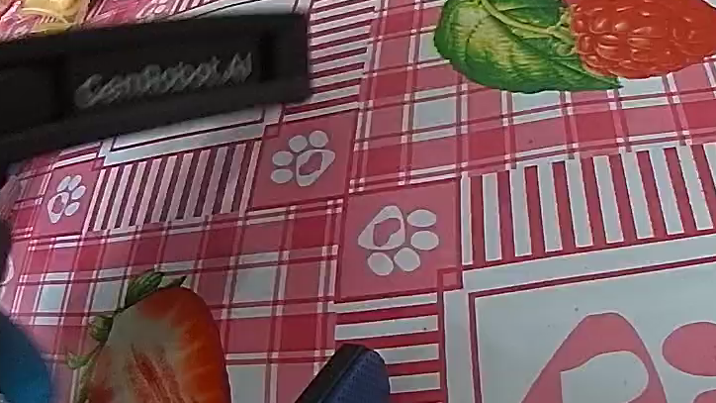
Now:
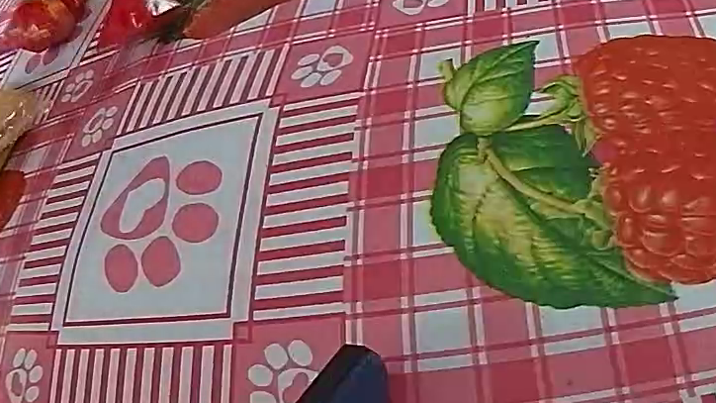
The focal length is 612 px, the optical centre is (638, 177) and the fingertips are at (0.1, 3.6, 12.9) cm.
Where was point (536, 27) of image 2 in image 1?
out of view
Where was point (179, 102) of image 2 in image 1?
out of view
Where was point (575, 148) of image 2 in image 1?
out of view
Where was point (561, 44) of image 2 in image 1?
out of view
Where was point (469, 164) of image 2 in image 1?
[466, 8]
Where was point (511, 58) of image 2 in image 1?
out of view
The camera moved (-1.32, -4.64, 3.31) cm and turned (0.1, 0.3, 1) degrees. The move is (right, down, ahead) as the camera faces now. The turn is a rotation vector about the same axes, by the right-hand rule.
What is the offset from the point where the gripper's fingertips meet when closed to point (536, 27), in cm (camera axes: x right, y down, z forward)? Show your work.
In image 1: out of view, so can't triangulate
Estimated depth ≈ 17.1 cm
Right of the camera = (x - centre x) * depth / focal length = (536 - 638) * 17.1 / 612 = -2.9 cm
Down from the camera = (y - centre y) * depth / focal length = (27 - 177) * 17.1 / 612 = -4.2 cm
Offset = (right, down, depth) - fingertips = (-2.9, -4.2, 17.1) - (0.1, 3.6, 12.9) = (-3.0, -7.8, 4.2) cm
If I closed now, would that point be between the fingertips? no
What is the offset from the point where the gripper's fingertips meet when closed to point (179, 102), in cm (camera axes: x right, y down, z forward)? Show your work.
In image 1: out of view, so can't triangulate
Estimated depth ≈ 15.5 cm
Right of the camera ≈ -14.8 cm
Down from the camera ≈ -2.4 cm
Offset = (right, down, depth) - fingertips = (-14.8, -2.4, 15.5) - (0.1, 3.6, 12.9) = (-14.9, -6.0, 2.6) cm
If I closed now, would that point be between the fingertips? no
